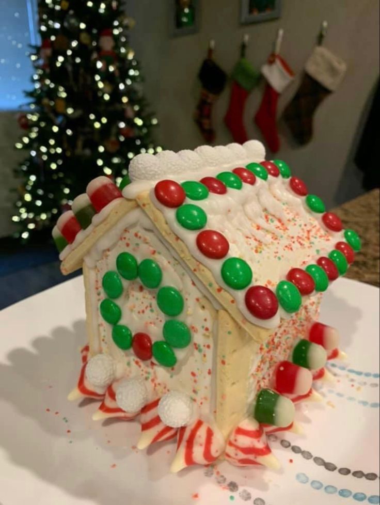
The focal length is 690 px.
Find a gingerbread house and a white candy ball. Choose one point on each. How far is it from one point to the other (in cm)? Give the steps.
Gingerbread house: at (205, 298), depth ~ 26.1 cm
White candy ball: at (175, 409), depth ~ 27.2 cm
Offset across the image ~ 4.6 cm
Depth offset = 27.2 - 26.1 = 1.1 cm
Total distance = sqrt(offset across the image**2 + depth offset**2) = sqrt(4.6**2 + 1.1**2) = 4.7 cm
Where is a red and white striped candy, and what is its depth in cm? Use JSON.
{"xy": [197, 445], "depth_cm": 27.2}
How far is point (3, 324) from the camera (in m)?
0.347
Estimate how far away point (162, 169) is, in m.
0.268
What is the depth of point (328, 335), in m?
0.320
